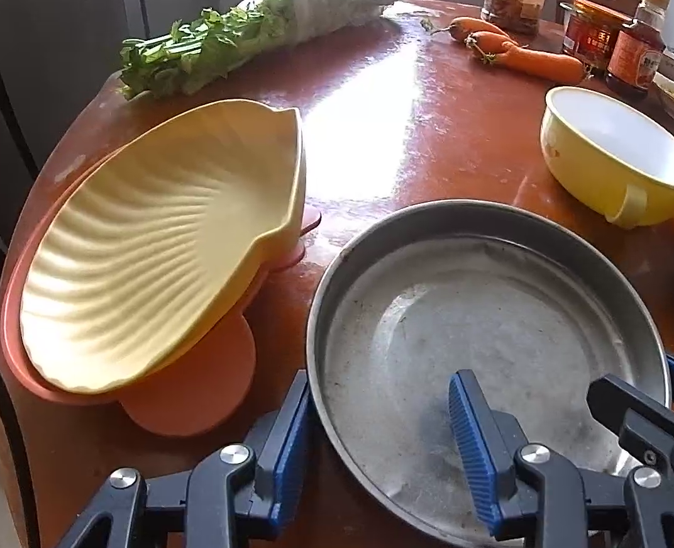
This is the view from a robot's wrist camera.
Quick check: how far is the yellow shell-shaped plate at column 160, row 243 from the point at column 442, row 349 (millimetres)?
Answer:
approximately 128 mm
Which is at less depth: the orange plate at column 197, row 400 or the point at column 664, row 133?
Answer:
the orange plate at column 197, row 400
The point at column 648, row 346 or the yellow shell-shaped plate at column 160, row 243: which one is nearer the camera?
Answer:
the point at column 648, row 346
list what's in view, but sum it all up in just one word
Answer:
kitchenware
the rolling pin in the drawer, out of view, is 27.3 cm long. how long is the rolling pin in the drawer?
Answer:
27.3 cm long
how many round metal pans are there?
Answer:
there is one round metal pan.
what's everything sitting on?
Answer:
a shiny reddish-brown table
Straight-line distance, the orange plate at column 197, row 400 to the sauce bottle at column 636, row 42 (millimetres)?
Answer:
approximately 515 mm
